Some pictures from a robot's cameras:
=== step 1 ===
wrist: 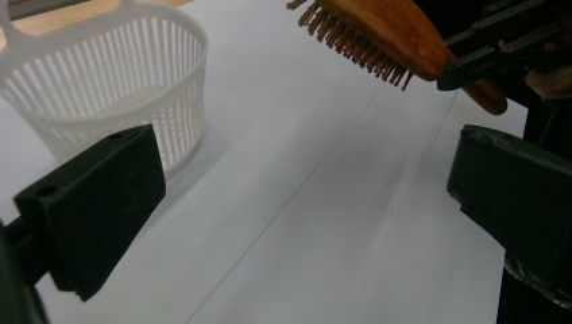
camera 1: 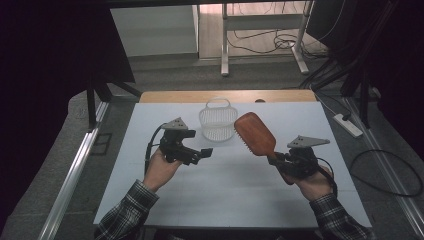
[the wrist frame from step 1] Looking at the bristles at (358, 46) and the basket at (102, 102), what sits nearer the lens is the bristles.
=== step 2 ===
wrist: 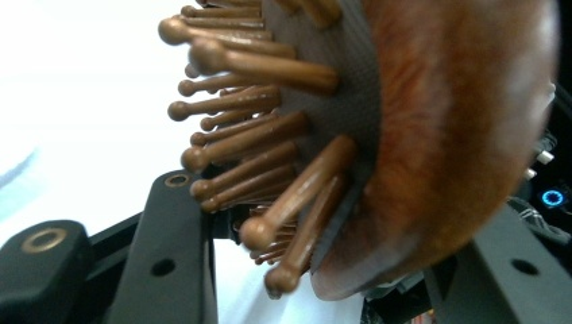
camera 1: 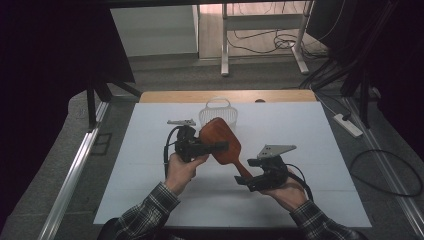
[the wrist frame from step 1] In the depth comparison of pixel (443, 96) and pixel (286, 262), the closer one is pixel (286, 262).
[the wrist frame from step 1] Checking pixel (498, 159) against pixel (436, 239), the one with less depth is pixel (498, 159).
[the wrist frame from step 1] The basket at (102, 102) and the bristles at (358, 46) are 23.7 centimetres apart.
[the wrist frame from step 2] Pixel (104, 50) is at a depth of 31.1 centimetres.
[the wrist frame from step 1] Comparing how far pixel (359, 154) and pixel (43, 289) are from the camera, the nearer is pixel (43, 289).
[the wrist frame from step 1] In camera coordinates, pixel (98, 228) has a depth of 6.3 centimetres.
